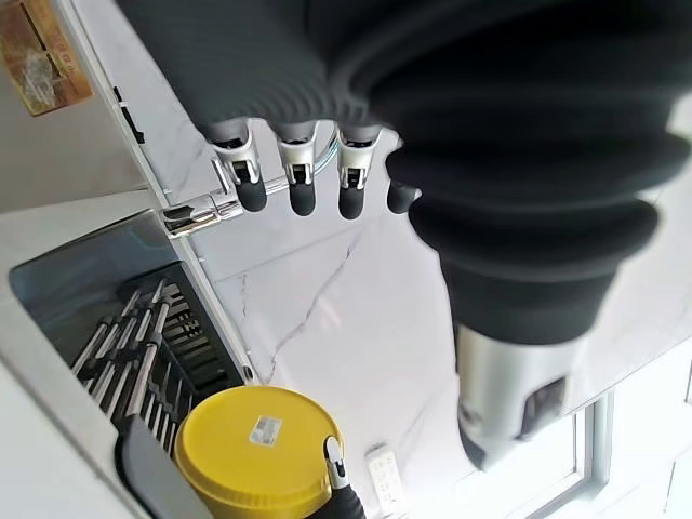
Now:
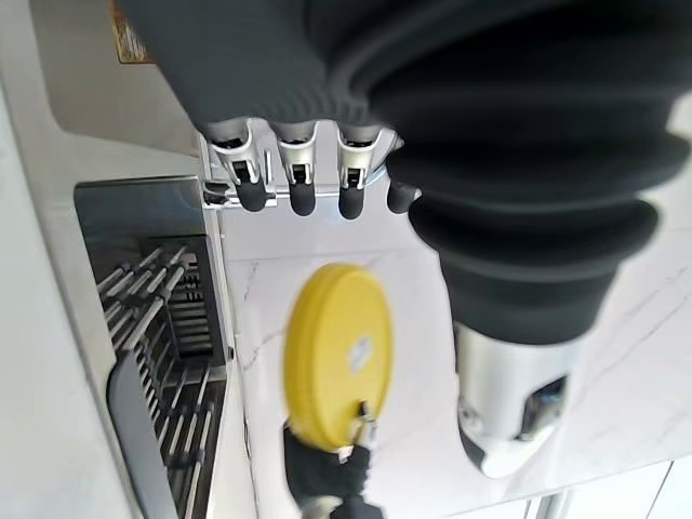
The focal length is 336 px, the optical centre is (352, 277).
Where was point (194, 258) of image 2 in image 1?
[176, 289]
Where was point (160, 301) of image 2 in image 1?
[153, 346]
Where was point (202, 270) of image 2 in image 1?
[189, 299]
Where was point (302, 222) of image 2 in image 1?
[275, 220]
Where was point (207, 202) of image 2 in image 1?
[172, 232]
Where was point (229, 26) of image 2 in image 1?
on the gripper
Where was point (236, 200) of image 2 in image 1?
[200, 219]
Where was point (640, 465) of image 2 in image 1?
[670, 349]
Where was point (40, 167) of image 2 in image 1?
out of view
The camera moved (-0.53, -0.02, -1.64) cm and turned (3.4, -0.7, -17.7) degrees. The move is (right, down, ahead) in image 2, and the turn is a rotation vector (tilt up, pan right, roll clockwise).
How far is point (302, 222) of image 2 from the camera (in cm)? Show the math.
Match in image 1: (275, 220)
Lens distortion: small
Without the rotation = (275, 220) rotated by (-3.4, 0.7, 17.7) degrees = (298, 220)
Shift in x = 298 - 302 = -4 px, too small to triangulate
Depth ~ 68.6 cm
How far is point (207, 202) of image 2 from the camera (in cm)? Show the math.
Match in image 1: (172, 232)
Lens distortion: small
Without the rotation = (172, 232) rotated by (-3.4, 0.7, 17.7) degrees = (198, 201)
Shift in x = 198 - 207 = -9 px, too small to triangulate
Depth ~ 49.4 cm
